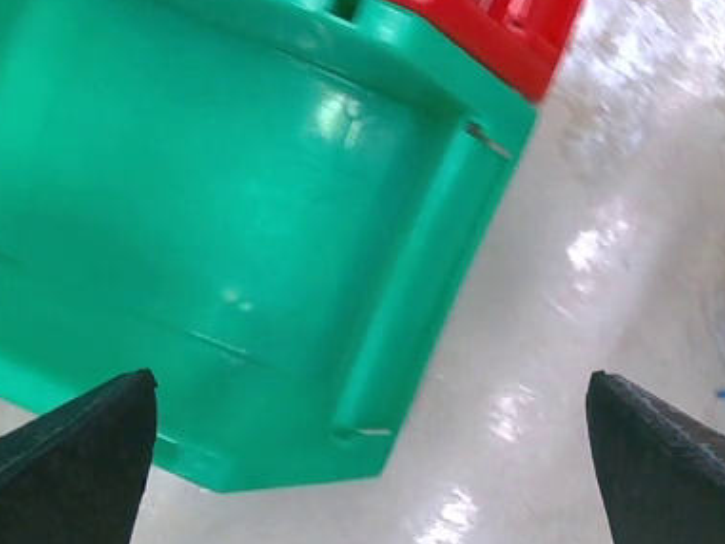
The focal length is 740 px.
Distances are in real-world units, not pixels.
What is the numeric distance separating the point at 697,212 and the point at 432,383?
0.107 metres

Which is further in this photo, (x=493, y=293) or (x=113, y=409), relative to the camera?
(x=493, y=293)

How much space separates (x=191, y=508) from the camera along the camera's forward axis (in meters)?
0.262

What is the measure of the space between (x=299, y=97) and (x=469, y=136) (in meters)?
0.068

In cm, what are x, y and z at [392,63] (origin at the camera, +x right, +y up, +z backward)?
(0.7, 5.0, -17.9)

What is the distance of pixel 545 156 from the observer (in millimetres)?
243

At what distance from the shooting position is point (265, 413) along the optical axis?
212 millimetres

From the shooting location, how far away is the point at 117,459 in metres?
0.130

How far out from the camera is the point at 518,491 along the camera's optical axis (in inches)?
10.08

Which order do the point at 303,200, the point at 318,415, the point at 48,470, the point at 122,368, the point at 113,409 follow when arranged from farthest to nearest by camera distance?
1. the point at 303,200
2. the point at 318,415
3. the point at 122,368
4. the point at 113,409
5. the point at 48,470

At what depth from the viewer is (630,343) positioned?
0.248m

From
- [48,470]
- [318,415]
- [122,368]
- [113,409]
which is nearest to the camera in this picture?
[48,470]

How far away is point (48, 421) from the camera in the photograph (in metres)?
0.117

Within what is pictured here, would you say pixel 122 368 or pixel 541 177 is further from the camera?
pixel 541 177

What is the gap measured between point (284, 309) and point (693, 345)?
0.140 metres

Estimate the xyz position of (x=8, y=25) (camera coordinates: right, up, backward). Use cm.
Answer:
(-11.4, 7.9, -24.4)

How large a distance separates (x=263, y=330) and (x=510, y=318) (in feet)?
0.274

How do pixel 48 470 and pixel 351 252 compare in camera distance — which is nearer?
pixel 48 470

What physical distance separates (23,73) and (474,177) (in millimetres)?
153

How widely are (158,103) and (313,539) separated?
6.20 inches

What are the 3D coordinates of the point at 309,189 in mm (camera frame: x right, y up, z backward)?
(-17, 27, -247)

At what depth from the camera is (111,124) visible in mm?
248

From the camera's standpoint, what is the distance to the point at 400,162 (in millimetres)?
244
